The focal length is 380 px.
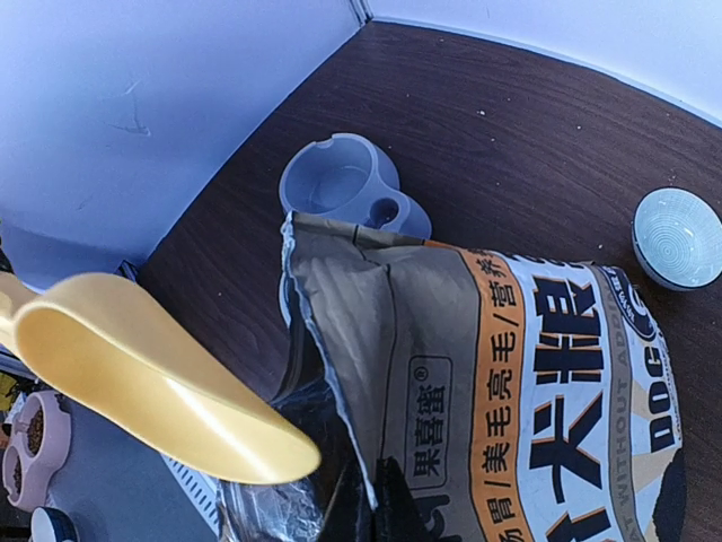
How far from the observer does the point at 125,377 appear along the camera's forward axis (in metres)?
0.118

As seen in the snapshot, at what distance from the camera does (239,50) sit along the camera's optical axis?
0.596 m

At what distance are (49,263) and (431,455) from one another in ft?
2.323

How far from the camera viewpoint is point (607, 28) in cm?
40.8

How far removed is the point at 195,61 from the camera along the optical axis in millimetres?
549

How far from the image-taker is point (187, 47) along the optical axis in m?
0.526

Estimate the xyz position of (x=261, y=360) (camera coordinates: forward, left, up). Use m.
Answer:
(0.449, 0.129, -0.113)

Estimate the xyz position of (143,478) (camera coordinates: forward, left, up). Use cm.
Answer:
(42.9, 32.0, -30.1)

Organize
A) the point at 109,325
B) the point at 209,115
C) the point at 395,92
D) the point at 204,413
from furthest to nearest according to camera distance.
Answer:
the point at 209,115
the point at 395,92
the point at 204,413
the point at 109,325

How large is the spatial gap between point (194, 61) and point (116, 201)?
27.8 cm

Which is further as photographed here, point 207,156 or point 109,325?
point 207,156

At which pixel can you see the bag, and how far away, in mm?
(530,384), 120 mm

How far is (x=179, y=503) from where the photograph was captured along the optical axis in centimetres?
39.7

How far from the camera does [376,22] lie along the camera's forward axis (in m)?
0.697

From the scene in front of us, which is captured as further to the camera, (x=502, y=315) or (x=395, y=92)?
(x=395, y=92)

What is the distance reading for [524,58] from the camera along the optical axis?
52.0cm

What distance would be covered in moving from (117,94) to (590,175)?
69.7 cm

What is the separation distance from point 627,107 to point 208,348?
2.224 feet
